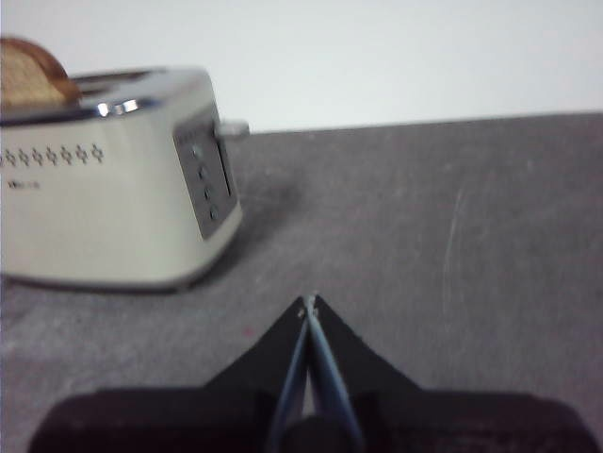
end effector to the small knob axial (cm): 29
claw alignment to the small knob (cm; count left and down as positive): (7, -1)
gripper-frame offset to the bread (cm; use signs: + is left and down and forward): (22, -6, 25)
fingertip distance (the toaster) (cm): 27
